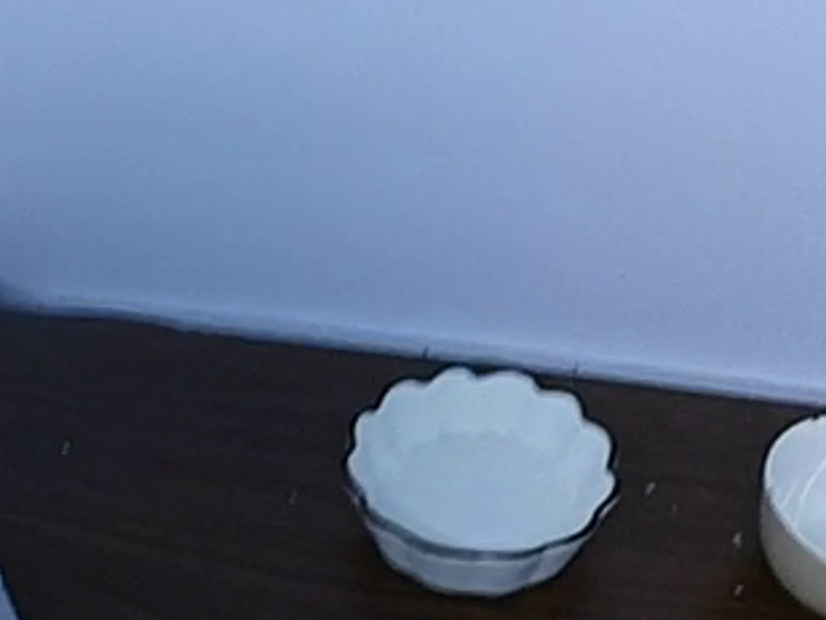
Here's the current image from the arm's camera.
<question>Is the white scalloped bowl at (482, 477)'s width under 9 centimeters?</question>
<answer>No</answer>
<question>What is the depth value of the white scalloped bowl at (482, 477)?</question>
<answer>Around 49.3 centimeters.</answer>
